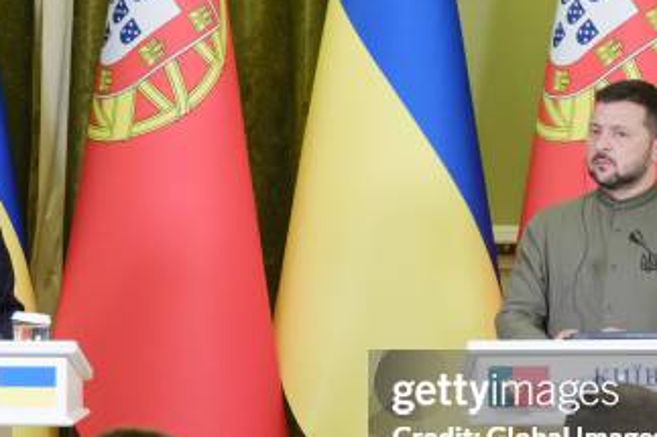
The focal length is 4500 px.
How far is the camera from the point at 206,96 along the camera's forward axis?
12.8 m

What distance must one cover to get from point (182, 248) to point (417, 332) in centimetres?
72

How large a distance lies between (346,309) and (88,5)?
182 centimetres

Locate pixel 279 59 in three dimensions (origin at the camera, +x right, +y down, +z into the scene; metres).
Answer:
(-0.15, -0.50, 14.26)

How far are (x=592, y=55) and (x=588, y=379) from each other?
2.80 metres

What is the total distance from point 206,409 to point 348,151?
0.87m

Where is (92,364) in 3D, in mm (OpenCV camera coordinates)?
(-657, 408, 12534)

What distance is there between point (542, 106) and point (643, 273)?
5.66 feet

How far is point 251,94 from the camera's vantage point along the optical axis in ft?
46.6

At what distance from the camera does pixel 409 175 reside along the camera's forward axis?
502 inches

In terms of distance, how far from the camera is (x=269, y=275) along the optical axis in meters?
14.3

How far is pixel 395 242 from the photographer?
41.5 ft

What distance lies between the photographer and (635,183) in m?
11.4

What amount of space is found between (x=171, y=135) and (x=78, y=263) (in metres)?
0.45

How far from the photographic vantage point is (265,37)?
14.2m

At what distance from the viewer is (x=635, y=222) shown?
11491mm

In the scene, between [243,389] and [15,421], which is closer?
[15,421]

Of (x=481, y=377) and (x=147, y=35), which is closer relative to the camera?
(x=481, y=377)

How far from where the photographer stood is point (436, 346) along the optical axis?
41.2ft

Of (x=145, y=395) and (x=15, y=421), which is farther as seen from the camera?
(x=145, y=395)

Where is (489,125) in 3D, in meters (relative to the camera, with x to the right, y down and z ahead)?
(0.51, -0.30, 14.37)
